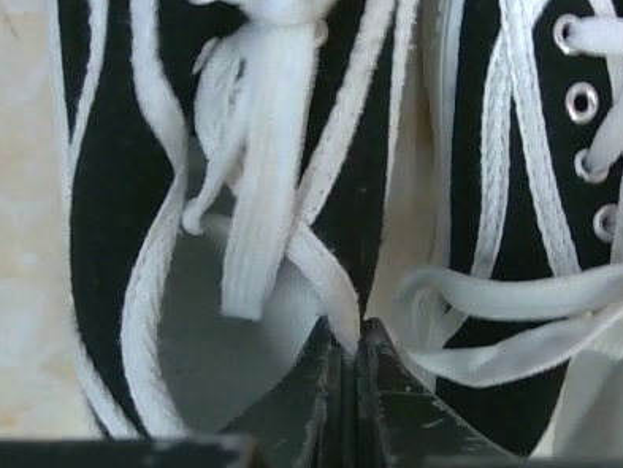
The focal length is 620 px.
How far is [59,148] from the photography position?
0.599 ft

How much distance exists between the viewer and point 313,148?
133mm

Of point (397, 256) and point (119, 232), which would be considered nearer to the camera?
point (119, 232)

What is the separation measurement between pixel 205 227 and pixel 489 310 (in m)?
0.067

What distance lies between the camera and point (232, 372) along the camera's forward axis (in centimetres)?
14.3

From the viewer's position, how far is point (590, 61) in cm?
13.6

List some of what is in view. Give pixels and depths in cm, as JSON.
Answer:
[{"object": "black-and-white sneakers", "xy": [515, 80], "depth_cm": 13.4}]

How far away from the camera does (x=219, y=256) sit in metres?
0.140

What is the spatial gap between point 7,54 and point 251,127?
91 millimetres

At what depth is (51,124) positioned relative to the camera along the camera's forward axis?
0.181 metres

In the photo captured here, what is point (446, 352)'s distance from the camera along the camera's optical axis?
0.498ft

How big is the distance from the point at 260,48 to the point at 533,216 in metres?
0.070

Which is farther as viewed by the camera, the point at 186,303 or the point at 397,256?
the point at 397,256

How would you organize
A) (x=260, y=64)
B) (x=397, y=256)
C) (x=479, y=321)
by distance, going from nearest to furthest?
(x=260, y=64) < (x=479, y=321) < (x=397, y=256)

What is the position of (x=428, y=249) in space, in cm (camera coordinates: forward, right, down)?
(19.6, 3.8, 0.5)

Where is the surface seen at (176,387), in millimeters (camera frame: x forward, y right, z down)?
(141, -30, 35)

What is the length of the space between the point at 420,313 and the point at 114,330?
7.5cm

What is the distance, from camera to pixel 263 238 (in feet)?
0.422
